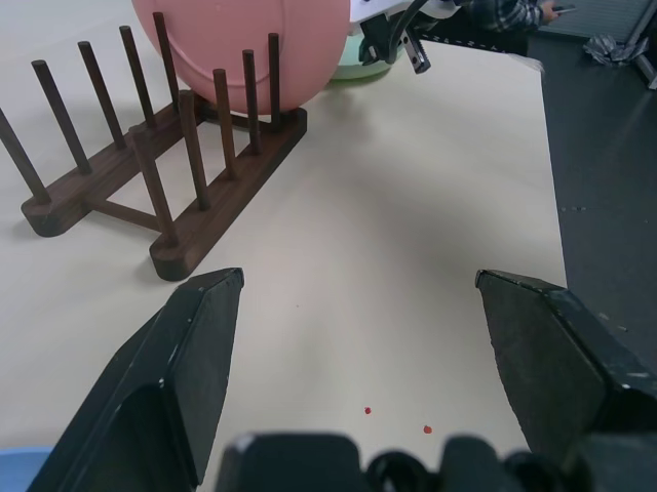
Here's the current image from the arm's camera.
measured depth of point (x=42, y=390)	184 mm.
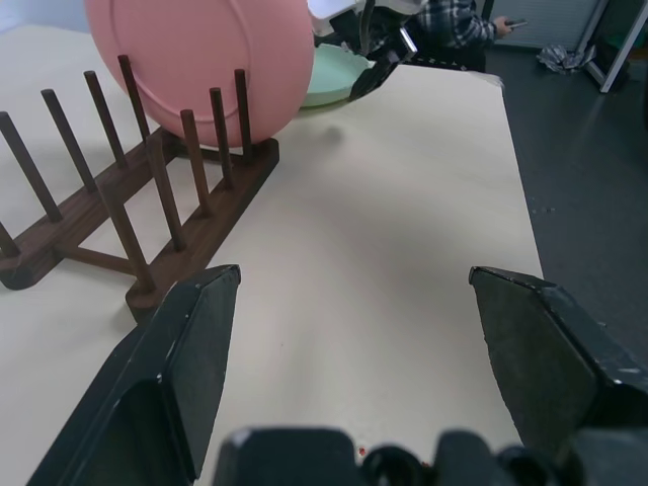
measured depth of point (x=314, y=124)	407 mm.
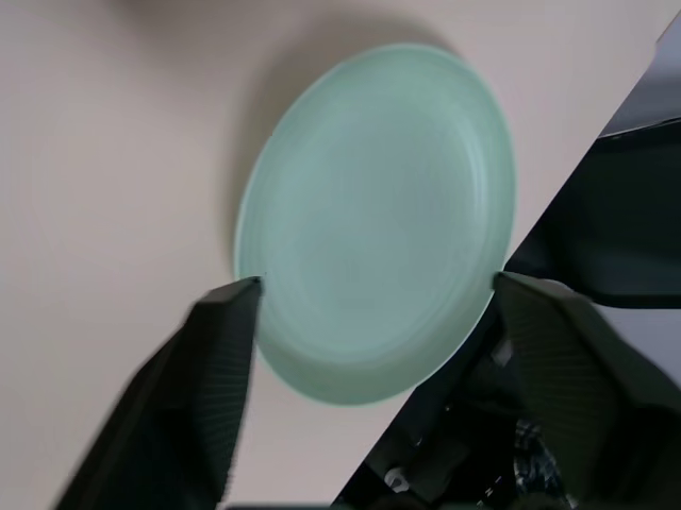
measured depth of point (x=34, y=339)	160 mm.
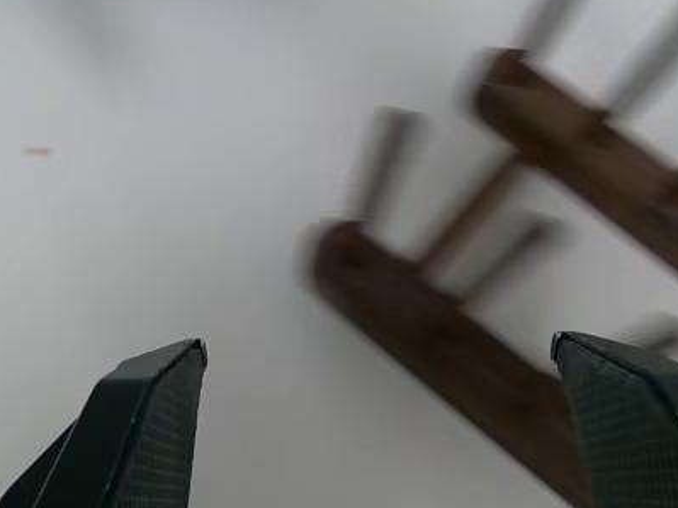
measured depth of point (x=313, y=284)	231 mm.
